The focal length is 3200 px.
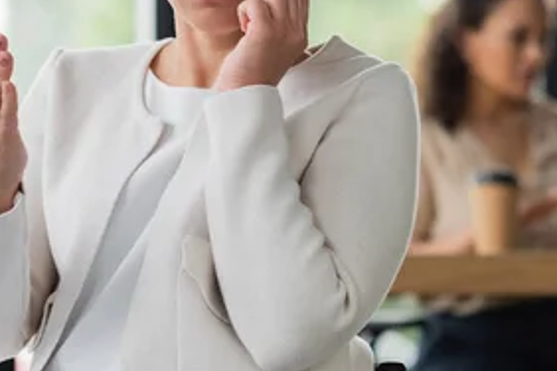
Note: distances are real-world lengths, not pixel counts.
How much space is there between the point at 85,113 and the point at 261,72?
1.21ft

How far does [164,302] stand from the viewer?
9.98ft

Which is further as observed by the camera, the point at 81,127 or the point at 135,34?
the point at 135,34

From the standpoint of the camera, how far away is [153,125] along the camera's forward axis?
3356 mm

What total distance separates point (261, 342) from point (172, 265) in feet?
0.58

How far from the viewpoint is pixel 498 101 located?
253 inches

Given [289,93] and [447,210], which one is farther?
[447,210]

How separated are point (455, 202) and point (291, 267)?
3254mm

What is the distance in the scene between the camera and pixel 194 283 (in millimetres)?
3030

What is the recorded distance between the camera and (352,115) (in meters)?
3.18

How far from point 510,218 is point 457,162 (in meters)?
0.92

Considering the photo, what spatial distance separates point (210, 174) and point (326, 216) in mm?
126

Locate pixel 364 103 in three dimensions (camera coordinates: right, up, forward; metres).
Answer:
(0.09, 0.08, 3.19)

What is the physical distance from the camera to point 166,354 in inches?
119

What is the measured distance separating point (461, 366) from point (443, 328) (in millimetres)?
136

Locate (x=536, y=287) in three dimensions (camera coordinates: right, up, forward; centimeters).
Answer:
(41, -16, 505)

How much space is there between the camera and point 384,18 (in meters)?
8.67

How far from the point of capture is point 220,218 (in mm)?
3001

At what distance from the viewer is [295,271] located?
2950 mm

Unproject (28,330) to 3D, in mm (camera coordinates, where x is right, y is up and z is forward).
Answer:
(-260, -151, 3341)

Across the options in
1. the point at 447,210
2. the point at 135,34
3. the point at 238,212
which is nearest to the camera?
the point at 238,212

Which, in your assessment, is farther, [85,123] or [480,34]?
[480,34]

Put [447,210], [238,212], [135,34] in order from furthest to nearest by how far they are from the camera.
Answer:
[135,34], [447,210], [238,212]
